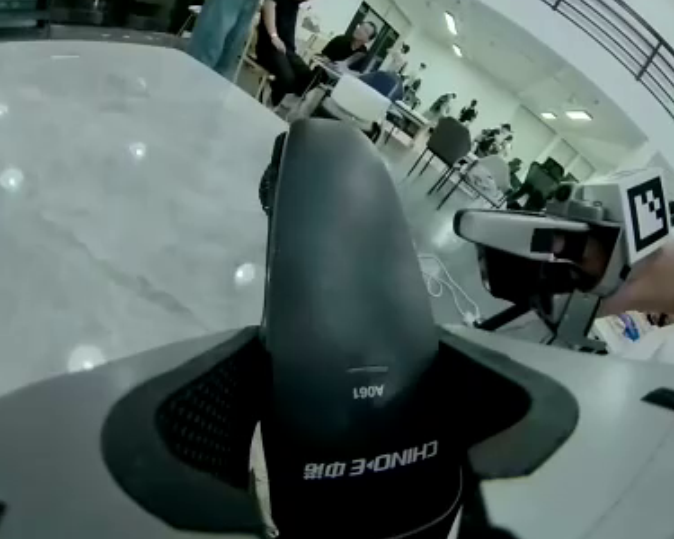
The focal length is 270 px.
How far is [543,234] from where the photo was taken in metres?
0.18

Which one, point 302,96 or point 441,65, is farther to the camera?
point 441,65

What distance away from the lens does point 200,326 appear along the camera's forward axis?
0.19 metres

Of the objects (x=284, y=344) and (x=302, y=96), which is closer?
(x=284, y=344)

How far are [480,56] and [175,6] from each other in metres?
4.66

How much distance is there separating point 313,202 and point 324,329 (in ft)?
0.16

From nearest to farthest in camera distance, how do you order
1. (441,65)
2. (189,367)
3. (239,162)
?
(189,367)
(239,162)
(441,65)

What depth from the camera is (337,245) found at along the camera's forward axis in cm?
10.3

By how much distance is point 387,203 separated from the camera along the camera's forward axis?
11.2cm

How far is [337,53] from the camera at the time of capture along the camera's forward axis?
6.345 ft

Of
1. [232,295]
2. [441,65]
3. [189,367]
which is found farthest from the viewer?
[441,65]

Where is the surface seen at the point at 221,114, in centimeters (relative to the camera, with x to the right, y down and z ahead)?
(-18.8, -23.9, 36.3)

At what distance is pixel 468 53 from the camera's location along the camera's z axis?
3.37m

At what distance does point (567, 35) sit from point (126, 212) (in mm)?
4235

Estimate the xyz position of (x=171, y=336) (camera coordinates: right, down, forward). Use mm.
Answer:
(-109, 49, 170)

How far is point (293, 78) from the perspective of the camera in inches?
67.63

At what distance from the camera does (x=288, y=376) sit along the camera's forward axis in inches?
3.74

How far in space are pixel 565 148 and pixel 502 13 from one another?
2.86 metres

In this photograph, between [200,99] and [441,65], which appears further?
[441,65]

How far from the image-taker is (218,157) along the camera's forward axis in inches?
11.83

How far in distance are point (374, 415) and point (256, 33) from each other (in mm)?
2432

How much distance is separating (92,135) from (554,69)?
4.59 metres

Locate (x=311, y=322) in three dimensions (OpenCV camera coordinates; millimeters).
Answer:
(-9, 18, 96)
